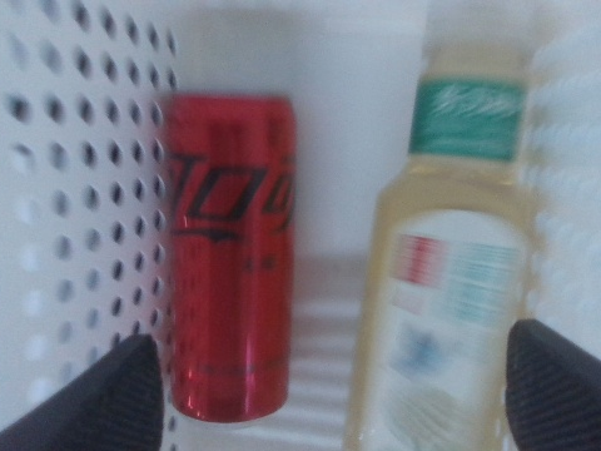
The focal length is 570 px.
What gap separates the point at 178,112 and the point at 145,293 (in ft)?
0.265

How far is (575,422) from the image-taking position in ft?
0.297

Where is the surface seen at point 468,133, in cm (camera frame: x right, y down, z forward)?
(5.9, -3.2, 19.8)

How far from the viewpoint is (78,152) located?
0.199m

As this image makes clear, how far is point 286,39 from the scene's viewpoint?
272 mm

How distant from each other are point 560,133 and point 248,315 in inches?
6.61

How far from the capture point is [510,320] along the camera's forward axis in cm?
18.6

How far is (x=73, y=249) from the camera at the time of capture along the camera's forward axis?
203 mm

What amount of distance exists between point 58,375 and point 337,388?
0.142m

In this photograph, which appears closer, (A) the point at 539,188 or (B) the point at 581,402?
(B) the point at 581,402

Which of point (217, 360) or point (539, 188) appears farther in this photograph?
point (539, 188)

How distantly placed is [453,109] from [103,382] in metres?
0.152

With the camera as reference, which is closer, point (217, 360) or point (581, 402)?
point (581, 402)

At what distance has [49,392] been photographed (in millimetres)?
193

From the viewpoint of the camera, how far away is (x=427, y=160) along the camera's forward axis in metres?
0.203

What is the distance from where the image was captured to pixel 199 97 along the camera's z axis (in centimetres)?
22.3

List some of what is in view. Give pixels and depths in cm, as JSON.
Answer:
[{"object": "red soda can", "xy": [228, 256], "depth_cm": 22.9}, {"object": "green label", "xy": [467, 119], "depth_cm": 19.9}]

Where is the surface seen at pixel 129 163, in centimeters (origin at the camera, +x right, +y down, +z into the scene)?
(-6.8, -2.5, 22.9)
